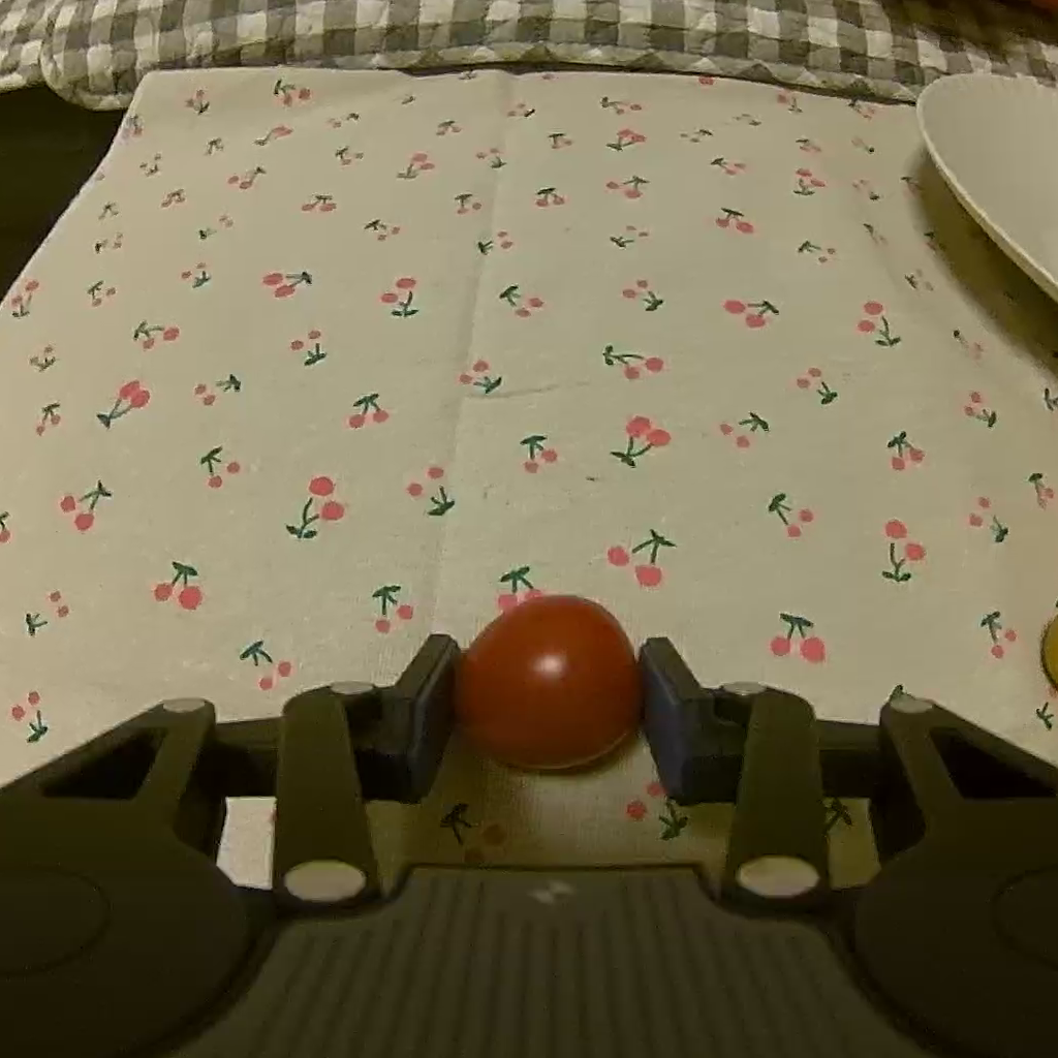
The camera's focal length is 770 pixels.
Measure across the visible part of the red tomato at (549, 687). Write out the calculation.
Physical span ≈ 3.4 cm
Edge pixels: (549, 595), (549, 772)
Span in pixels = 772 − 595 = 177 px
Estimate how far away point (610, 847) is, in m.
0.149
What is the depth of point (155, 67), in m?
0.316
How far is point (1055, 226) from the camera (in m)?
0.277
